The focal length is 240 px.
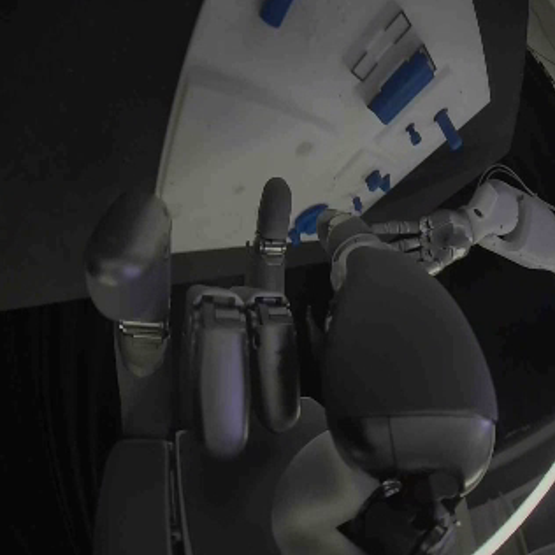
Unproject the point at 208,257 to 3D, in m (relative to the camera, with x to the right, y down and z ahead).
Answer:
(-0.110, -0.025, 0.366)

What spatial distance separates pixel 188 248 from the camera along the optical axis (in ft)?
1.040

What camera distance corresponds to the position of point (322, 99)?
0.607ft

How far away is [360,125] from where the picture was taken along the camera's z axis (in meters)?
0.227

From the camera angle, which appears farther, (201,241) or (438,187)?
(438,187)

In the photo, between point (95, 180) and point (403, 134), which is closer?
point (95, 180)

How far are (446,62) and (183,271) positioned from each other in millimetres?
427

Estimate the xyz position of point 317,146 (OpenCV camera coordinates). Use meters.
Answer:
(0.041, -0.111, 0.232)

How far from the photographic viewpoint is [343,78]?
0.170 metres

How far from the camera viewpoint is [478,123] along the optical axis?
0.284m

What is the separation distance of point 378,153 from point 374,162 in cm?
1.5

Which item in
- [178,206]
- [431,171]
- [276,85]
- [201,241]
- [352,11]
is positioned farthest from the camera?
[431,171]

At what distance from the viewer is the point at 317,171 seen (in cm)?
27.5

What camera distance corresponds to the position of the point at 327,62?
153 millimetres

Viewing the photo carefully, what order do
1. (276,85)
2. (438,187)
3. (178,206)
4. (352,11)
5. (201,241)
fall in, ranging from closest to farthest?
1. (352,11)
2. (276,85)
3. (178,206)
4. (201,241)
5. (438,187)

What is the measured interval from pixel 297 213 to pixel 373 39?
0.231 m

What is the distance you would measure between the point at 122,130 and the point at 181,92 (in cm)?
5.4

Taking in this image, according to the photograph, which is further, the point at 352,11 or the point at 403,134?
the point at 403,134

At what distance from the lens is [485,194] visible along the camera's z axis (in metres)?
0.293

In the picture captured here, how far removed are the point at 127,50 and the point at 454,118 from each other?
1.244 feet

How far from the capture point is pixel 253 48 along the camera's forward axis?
129 millimetres

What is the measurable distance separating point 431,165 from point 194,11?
441mm

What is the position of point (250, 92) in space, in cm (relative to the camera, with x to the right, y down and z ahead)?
(-2.2, -11.1, 15.7)
